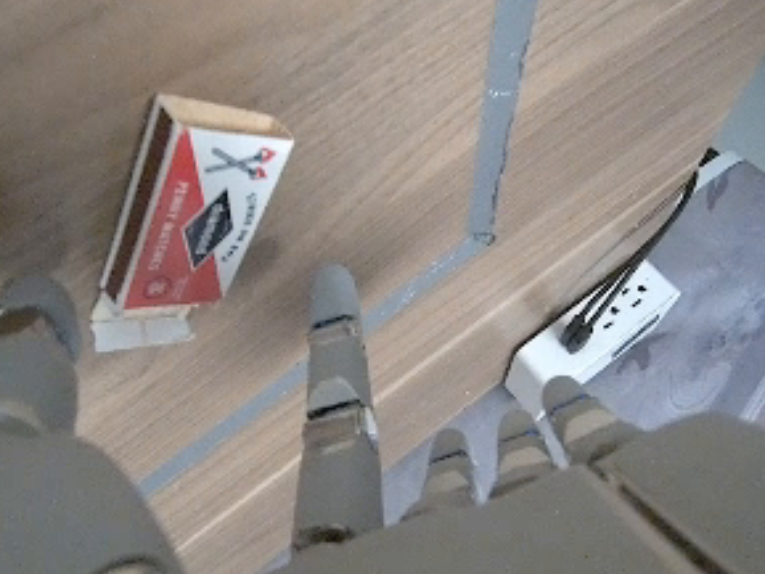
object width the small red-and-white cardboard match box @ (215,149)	0.036 m
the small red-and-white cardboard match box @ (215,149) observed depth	0.143 m
